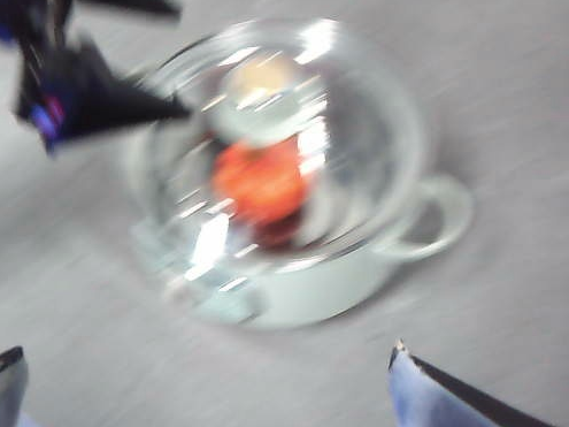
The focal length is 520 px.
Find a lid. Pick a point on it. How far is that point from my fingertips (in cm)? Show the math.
Where the fingertips would meet: at (209, 360), depth ≈ 13.4 cm
Lid: at (297, 158), depth ≈ 43.2 cm
Ahead = object depth - fingertip depth = 43.2 - 13.4 = 29.8 cm
Right of the fingertips ≈ 7.3 cm
Down from the fingertips ≈ -11.2 cm
Distance = √(ahead² + right² + down²) = √(29.8² + 7.3² + (-11.2)²) = 32.7 cm
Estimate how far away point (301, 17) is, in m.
0.66
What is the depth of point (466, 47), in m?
0.60
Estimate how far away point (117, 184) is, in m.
0.57
